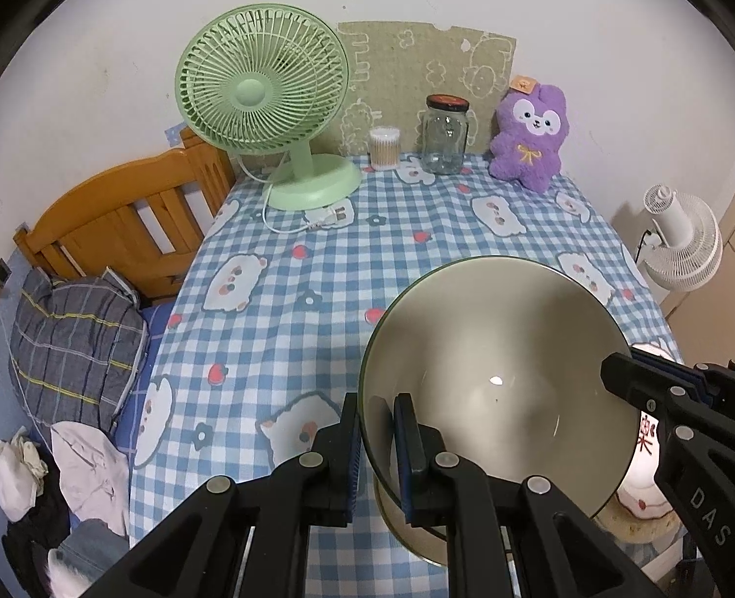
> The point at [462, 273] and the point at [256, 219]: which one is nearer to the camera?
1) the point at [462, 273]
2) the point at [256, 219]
1
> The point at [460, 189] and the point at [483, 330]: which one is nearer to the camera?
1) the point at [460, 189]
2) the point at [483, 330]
2
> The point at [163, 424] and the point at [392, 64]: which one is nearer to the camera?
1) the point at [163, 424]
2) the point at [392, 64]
1
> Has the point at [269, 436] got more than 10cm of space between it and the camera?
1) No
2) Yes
2
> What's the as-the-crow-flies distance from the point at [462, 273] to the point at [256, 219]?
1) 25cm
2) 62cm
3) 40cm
3
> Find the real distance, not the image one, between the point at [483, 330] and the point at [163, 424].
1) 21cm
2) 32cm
2
